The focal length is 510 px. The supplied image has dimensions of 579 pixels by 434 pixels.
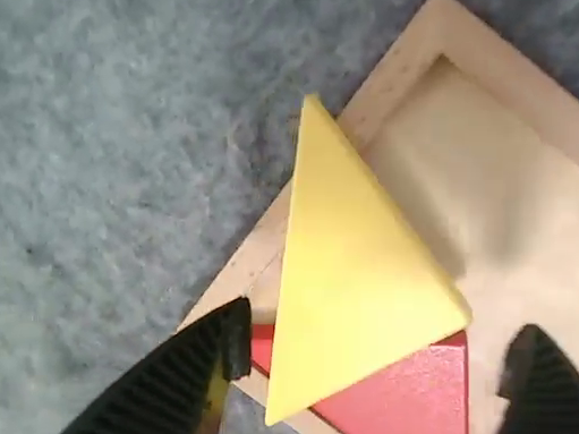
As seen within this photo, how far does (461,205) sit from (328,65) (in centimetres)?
5.1

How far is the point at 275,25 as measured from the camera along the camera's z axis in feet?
0.437

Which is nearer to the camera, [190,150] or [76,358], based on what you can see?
[190,150]

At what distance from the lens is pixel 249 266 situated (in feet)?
0.510

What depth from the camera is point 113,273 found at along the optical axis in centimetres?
18.2

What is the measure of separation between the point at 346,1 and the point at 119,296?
125mm

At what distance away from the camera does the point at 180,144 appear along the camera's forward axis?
0.505ft

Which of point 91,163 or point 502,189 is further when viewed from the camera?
point 91,163

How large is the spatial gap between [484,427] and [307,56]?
0.125 meters

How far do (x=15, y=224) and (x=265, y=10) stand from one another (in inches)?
4.79

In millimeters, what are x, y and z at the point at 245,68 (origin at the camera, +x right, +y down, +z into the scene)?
(-12, -40, 139)

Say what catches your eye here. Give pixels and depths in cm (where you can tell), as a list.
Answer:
- red triangle [422, 410]: 15.9 cm
- yellow triangle [359, 270]

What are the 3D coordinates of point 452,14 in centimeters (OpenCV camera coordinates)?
(3.6, -4.5, 11.6)

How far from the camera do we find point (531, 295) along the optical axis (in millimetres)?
141

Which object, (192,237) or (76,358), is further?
(76,358)

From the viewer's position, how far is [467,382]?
0.152 meters

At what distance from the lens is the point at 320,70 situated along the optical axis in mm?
135

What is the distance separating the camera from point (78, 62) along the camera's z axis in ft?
0.504
